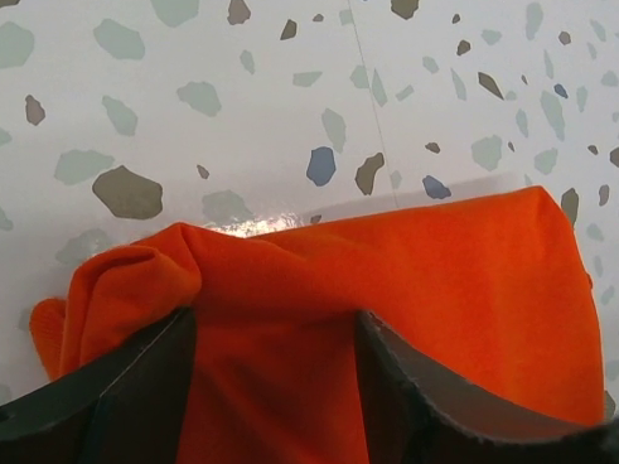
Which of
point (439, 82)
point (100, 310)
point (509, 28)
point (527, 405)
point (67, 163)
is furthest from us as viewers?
point (509, 28)

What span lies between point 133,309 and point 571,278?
0.180m

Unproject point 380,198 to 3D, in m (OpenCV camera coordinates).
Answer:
(0.028, -0.013, 0.198)

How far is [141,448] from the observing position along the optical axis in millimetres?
96

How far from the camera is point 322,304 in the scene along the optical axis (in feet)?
0.503

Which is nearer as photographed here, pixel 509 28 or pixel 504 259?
pixel 504 259

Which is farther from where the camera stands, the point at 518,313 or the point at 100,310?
the point at 518,313

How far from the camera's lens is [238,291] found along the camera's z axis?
14.2cm

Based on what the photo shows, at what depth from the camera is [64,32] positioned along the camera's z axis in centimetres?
14.8

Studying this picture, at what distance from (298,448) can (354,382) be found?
27 mm

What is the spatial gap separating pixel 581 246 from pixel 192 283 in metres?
0.214

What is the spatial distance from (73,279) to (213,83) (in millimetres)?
82

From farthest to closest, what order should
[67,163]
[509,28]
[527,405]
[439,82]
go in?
[509,28]
[439,82]
[527,405]
[67,163]

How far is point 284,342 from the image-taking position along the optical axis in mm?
154

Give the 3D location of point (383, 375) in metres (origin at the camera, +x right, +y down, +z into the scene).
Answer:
(0.015, 0.030, 0.102)

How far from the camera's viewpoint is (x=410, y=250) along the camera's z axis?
0.176 m

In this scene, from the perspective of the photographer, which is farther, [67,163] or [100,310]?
[67,163]

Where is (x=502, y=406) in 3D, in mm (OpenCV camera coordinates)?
(31, 28, 78)

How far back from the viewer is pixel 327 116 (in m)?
0.190

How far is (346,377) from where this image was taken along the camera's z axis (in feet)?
0.526

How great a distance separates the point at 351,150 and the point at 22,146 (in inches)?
4.46

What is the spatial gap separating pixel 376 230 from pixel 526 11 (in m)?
0.166

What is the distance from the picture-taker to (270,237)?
162 millimetres
